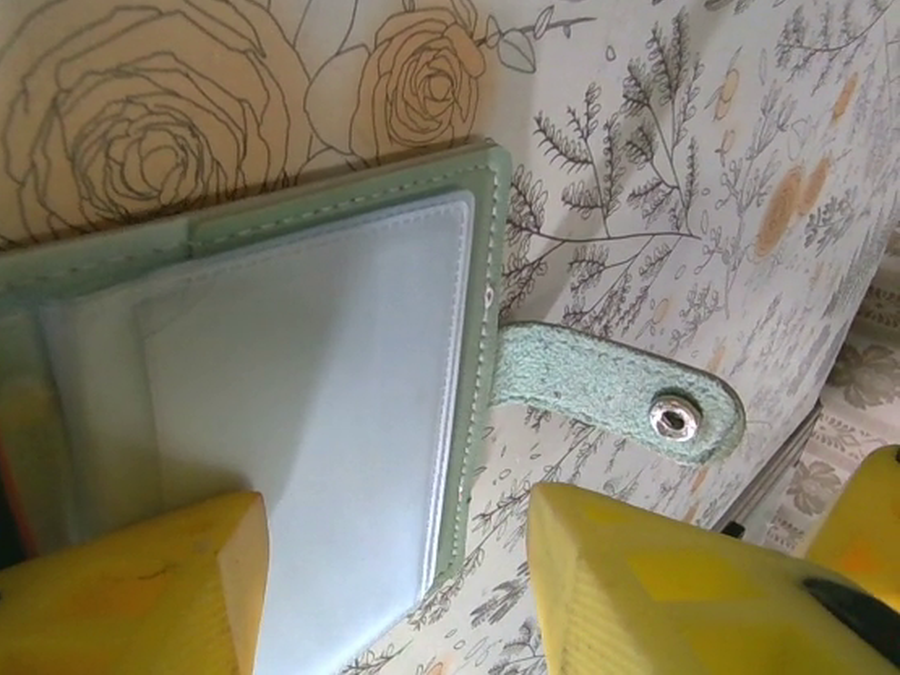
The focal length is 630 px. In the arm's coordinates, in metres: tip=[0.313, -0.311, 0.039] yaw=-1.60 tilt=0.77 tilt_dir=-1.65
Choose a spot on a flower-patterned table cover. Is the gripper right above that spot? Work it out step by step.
Flower-patterned table cover: at (94, 62)
Spot straight below the gripper: (337, 469)
Error right in the image ~ -0.022 m
Error up in the image ~ 0.065 m
Image right, in the arm's axes = (cos(yaw), sin(yaw)) = (cos(-1.60), sin(-1.60)) = (-0.029, -1.000)
Image up, in the arm's axes = (-sin(yaw), cos(yaw)) = (1.000, -0.029)
Move = error right * image right + error up * image up = -0.022 * (-0.029, -1.000) + 0.065 * (1.000, -0.029) = (0.066, 0.020) m
New position = tip + move = (0.313, -0.311) + (0.066, 0.020) = (0.379, -0.291) m
Length of the move = sqrt(0.066**2 + 0.020**2) = 0.069 m
Lined up (within 0.02 m)? 0.069 >= 0.02, so no
